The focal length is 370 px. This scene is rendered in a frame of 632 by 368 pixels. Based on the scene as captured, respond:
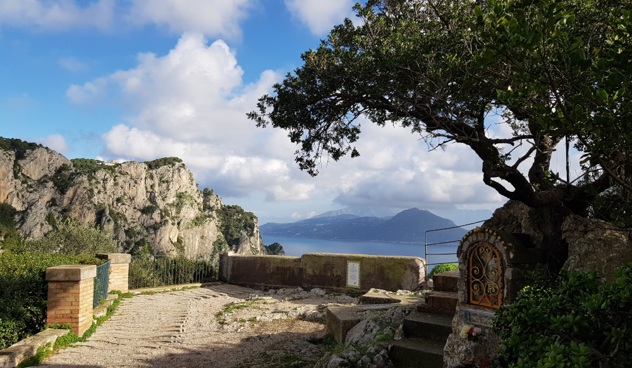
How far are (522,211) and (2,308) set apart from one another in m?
9.31

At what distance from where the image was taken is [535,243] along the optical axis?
239 inches

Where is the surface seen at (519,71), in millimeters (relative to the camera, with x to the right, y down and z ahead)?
(1557, -859, 2801)

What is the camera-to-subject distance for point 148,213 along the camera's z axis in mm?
71812

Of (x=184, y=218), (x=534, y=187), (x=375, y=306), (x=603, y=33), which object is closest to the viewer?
(x=603, y=33)

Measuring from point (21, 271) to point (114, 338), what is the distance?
2.22 m

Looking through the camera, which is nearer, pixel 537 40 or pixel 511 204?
pixel 537 40

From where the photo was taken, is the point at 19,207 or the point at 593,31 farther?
the point at 19,207

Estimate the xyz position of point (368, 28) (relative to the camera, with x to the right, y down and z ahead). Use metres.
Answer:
(1.08, -3.19, 7.53)

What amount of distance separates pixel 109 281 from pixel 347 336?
8.39m

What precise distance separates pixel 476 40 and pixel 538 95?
2016 mm

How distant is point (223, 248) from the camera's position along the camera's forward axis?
257 feet

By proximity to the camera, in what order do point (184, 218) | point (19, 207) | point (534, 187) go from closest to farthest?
point (534, 187) < point (19, 207) < point (184, 218)

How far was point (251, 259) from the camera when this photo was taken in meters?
14.7

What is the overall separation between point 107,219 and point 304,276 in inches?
2396

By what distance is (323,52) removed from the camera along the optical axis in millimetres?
7367

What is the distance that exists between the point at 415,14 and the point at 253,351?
758 centimetres

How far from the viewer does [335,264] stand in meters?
13.3

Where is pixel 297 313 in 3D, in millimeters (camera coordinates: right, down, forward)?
(-510, 3542, 10023)

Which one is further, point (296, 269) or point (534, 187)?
point (296, 269)

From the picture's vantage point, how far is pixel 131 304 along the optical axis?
10.9m

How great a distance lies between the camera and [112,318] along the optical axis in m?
9.25

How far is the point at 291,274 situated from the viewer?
46.1 feet
